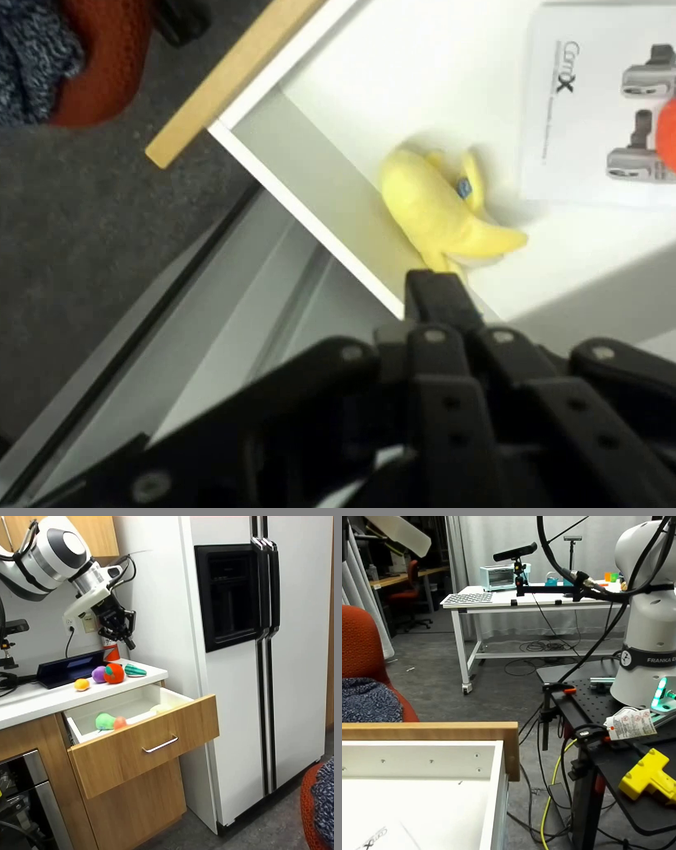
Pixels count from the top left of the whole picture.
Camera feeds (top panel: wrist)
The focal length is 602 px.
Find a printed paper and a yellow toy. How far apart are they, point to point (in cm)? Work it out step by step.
Printed paper: pixel (579, 157), depth: about 46.5 cm
Yellow toy: pixel (423, 212), depth: about 47.6 cm
Difference in the image plane: about 12.5 cm
Depth difference = 47.6 - 46.5 = 1.1 cm
Total distance = sqrt(difference in the image plane^2 + depth difference^2) = sqrt(12.5^2 + 1.1^2) = 12.5 cm
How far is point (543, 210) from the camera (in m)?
0.506
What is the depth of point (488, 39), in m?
0.445
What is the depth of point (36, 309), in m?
2.117
